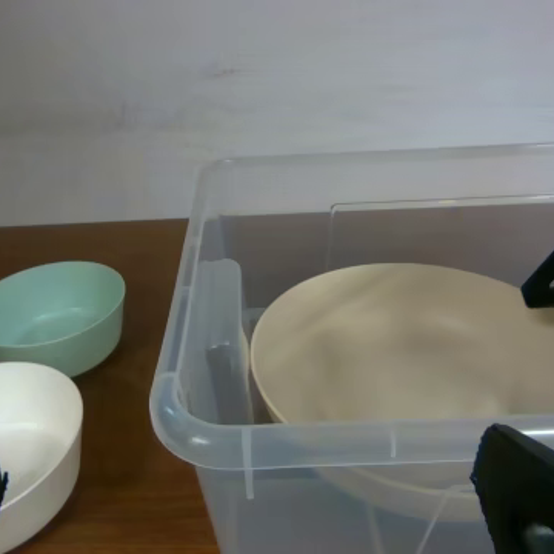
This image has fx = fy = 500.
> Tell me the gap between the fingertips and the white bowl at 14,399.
About 10.5 inches straight-line.
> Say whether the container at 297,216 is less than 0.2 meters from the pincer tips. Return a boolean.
false
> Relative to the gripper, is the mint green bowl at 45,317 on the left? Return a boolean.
true
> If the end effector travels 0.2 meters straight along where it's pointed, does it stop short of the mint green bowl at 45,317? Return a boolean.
true
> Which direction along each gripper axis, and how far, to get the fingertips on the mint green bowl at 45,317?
Shift 6.8 inches left, 5.8 inches down and 11.9 inches forward.
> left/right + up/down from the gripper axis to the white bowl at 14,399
To line the gripper up with the white bowl at 14,399 in its own frame, it should move 5.7 inches left and 5.3 inches down.
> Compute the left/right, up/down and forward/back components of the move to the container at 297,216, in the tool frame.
The fingertips will meet the container at 297,216 after a gripper-frame move of 1.6 inches right, 2.0 inches down and 11.3 inches forward.
